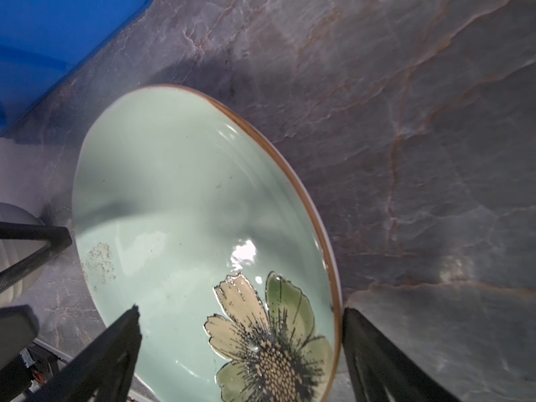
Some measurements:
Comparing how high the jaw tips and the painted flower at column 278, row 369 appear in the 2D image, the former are higher.
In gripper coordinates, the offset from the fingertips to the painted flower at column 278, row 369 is 21mm right, 45mm down and 6mm forward.
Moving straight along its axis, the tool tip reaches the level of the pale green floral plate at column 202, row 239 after 52mm.
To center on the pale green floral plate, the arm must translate left.
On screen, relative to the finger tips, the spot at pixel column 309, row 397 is lower.
